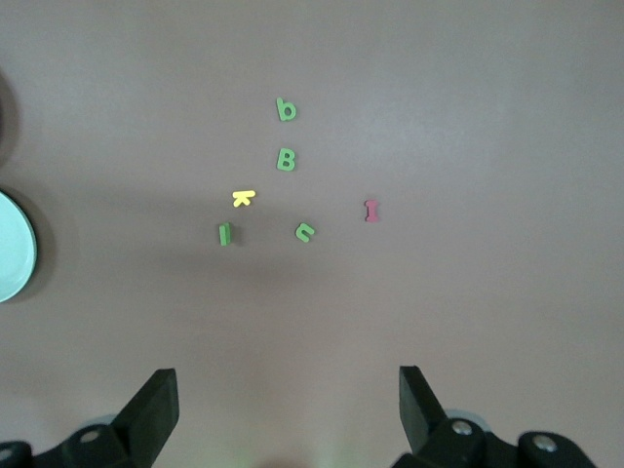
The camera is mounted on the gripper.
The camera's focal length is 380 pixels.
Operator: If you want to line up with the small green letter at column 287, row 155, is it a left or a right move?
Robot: left
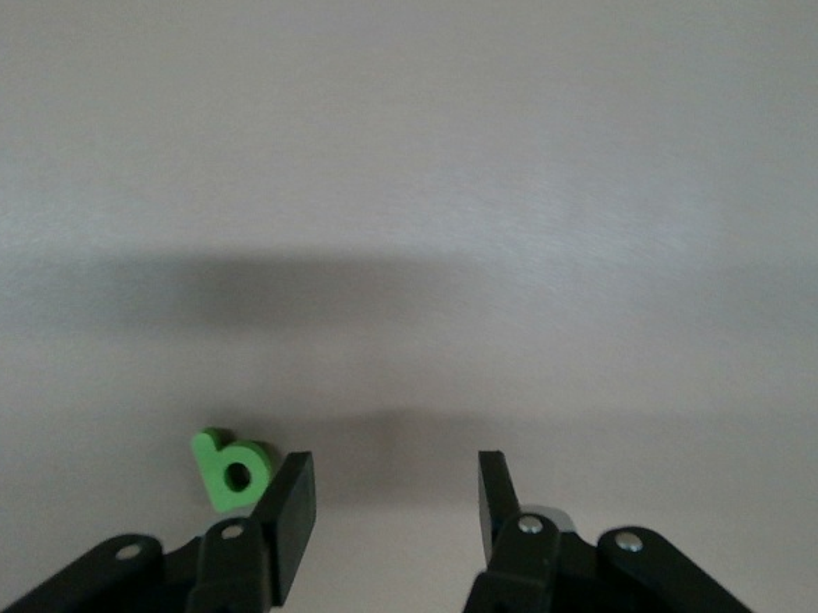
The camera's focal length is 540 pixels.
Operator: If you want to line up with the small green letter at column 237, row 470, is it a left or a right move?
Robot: left
